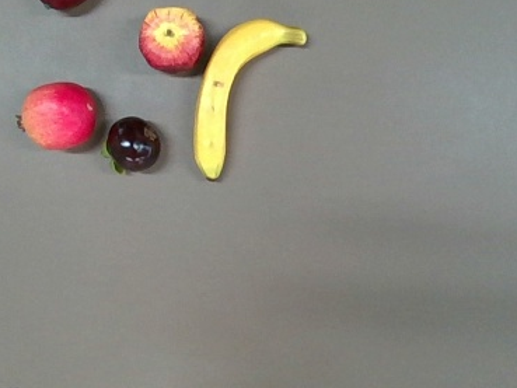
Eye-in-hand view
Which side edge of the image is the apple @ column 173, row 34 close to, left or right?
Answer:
left
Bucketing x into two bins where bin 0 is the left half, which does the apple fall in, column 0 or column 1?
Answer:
column 0
